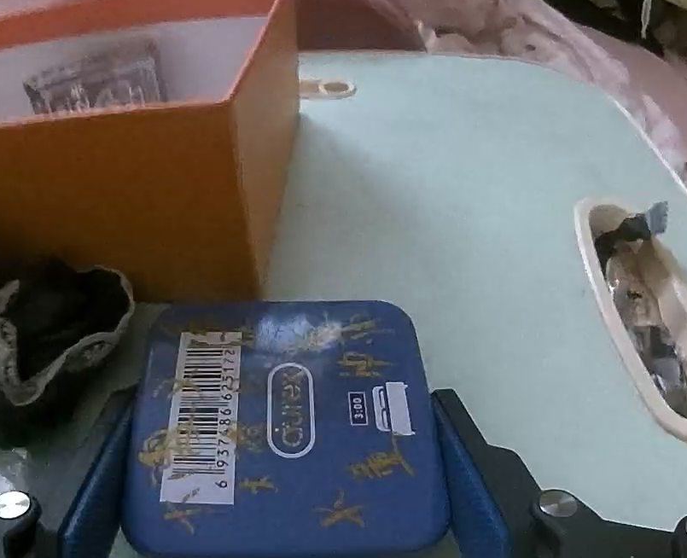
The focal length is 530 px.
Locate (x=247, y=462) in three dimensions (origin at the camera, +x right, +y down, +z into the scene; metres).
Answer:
(-0.019, 0.039, 0.105)

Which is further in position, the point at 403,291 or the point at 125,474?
the point at 403,291

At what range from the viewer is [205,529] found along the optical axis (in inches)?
3.70

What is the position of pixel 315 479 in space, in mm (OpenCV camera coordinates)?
(-5, 42, 104)

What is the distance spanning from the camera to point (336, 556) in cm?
9.4

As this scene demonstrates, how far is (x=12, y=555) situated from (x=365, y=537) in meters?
0.066

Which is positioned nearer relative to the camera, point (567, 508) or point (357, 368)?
point (567, 508)

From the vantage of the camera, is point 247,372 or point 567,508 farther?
point 247,372

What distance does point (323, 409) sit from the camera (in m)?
0.116

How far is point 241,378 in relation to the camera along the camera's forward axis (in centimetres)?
11.8

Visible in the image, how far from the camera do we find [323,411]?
0.115 m

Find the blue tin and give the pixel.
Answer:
(287,436)

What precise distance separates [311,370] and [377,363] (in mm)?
16

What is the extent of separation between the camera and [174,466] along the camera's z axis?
0.102 m

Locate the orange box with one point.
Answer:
[78, 188]

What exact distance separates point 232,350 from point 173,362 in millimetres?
14

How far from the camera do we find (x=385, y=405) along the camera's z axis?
0.117m

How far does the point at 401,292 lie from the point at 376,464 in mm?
83

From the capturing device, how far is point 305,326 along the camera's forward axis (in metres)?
0.129
